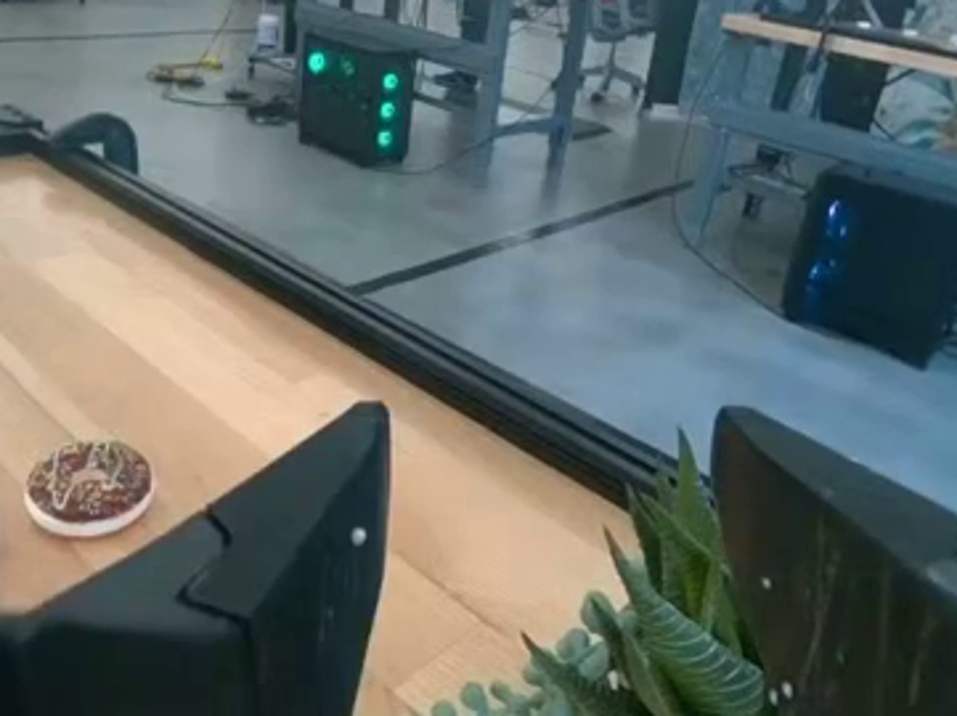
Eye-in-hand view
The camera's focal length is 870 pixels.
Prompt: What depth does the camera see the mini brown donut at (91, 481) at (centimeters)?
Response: 34.7 centimeters

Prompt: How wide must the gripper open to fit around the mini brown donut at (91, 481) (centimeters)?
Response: 4.8 centimeters

